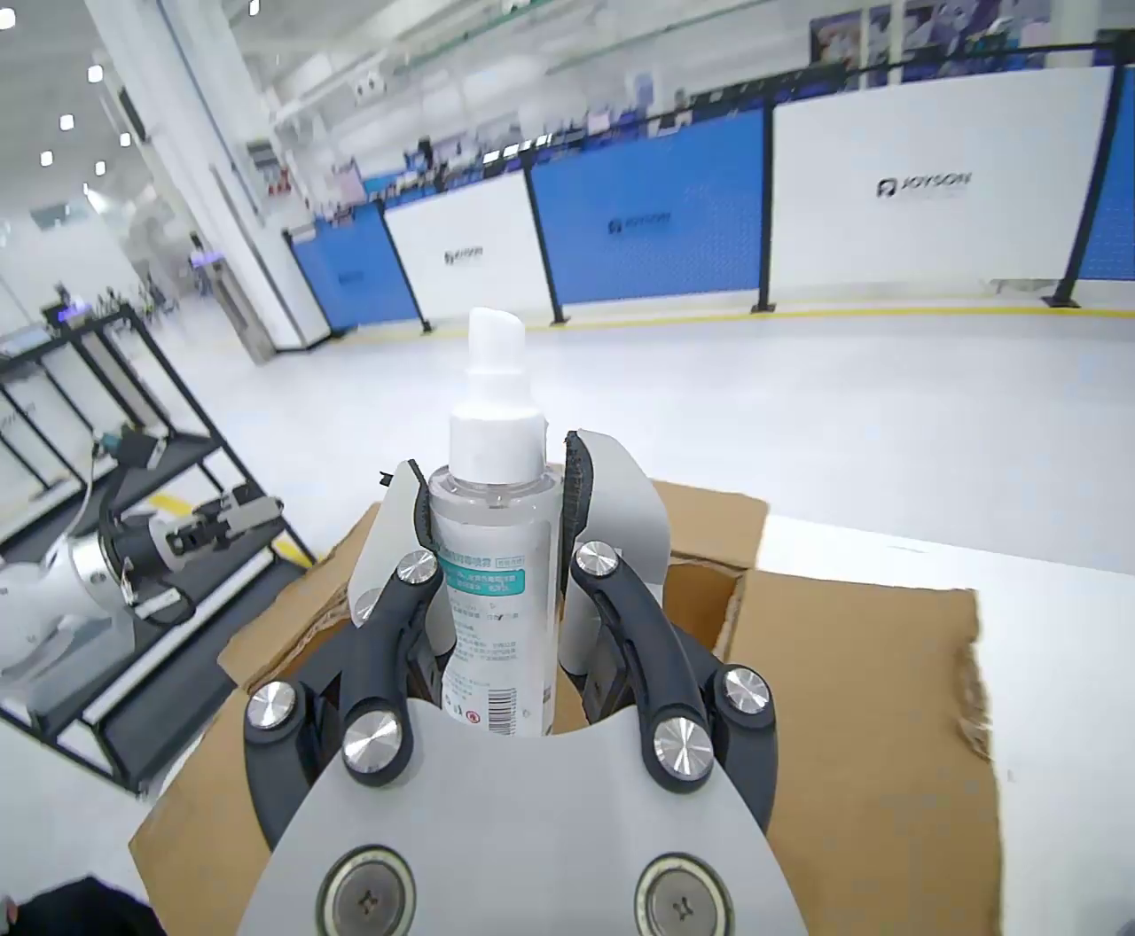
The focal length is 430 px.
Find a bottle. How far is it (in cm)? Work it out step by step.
Location: (498, 498)
Edges: (432, 520), (559, 523)
Span in pixels = sqrt((559 - 432)**2 + (523 - 520)**2) = 127 px
Real span ~ 3.2 cm
Distance from the camera = focal length * real span / span in pixels = 430 * 3.2 / 127 = 10.8 cm
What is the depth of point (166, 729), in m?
1.126
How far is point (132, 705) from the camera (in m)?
1.205
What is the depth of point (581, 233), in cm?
285.0
